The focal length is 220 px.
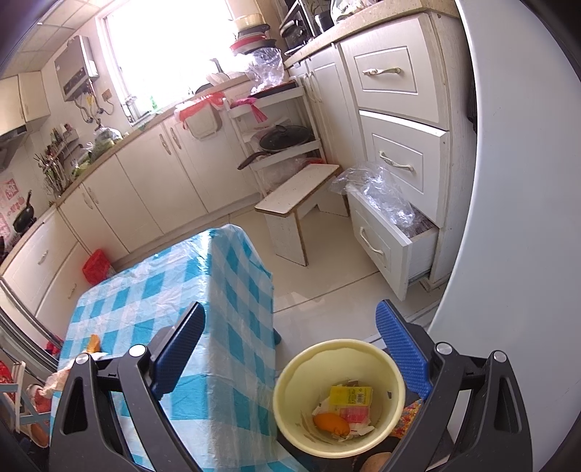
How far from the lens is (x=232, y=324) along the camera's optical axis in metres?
0.353

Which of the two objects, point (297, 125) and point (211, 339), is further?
point (297, 125)

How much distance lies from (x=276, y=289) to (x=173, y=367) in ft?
2.565

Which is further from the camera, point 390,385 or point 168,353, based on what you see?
point 390,385

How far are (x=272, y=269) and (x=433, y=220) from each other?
65.8 cm

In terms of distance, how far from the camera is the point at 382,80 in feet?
1.185

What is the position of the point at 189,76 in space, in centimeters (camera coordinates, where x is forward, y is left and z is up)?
(119.1, 75.8, 125.2)

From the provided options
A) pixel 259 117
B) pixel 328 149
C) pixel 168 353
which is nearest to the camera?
pixel 168 353

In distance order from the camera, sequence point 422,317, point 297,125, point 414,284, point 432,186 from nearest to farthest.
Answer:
1. point 432,186
2. point 422,317
3. point 414,284
4. point 297,125

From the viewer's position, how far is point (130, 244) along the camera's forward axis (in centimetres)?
133.6

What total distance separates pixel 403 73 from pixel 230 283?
546mm

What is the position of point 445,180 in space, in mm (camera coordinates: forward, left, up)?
(345, -300, 123)

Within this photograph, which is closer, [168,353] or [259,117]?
[168,353]

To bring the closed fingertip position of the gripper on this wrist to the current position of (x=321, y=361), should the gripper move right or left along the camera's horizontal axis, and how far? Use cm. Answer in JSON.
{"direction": "right", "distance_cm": 6.1}

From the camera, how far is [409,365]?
6.9 cm

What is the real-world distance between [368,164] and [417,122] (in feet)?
0.817

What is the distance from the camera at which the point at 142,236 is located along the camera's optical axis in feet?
4.364

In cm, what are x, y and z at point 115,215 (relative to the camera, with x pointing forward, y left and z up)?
(117.8, 120.2, 19.4)

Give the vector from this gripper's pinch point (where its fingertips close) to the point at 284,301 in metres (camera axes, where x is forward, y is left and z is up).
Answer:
(0.658, 0.021, -0.171)

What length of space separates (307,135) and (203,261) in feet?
2.932

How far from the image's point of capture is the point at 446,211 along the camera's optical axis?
390 mm

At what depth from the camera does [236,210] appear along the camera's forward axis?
139.5 cm

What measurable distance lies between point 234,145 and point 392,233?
3.292 feet

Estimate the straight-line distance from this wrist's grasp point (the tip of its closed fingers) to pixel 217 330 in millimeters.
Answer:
199

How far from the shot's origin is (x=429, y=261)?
51.4cm

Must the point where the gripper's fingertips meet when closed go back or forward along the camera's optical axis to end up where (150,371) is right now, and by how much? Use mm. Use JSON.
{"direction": "back", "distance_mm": 71}

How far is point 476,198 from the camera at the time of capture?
0.147 m
